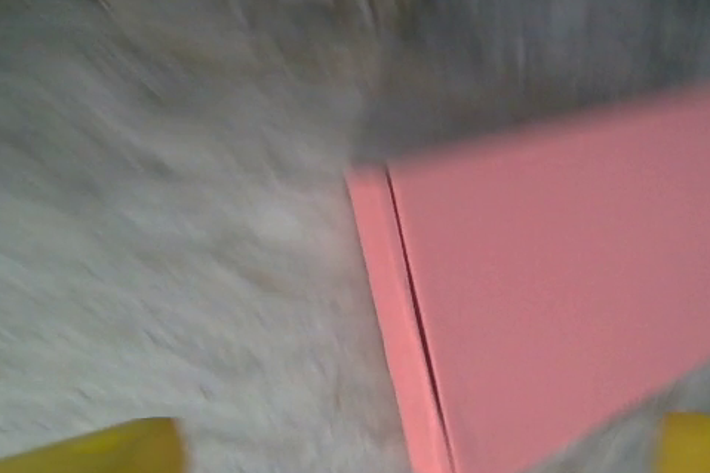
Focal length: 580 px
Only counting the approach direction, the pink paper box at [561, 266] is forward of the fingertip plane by 13 centimeters.
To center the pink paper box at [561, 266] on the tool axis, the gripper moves 6 centimeters right and 4 centimeters down.
